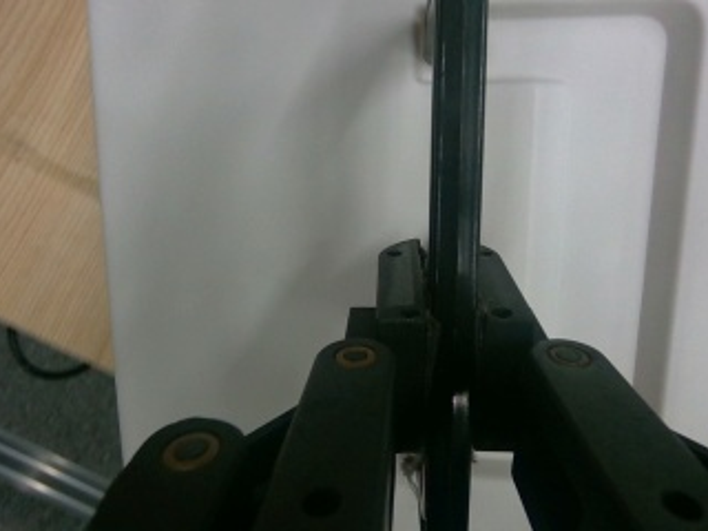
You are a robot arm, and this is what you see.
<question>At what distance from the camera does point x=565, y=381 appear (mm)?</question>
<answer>65 mm</answer>
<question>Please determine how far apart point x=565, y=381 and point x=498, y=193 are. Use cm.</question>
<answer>12.5 cm</answer>
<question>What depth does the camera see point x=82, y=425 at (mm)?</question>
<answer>1096 mm</answer>
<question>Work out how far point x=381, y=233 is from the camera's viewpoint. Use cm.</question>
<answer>18.9 cm</answer>
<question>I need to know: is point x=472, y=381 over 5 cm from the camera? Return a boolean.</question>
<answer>true</answer>
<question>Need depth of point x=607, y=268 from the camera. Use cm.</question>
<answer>17.9 cm</answer>
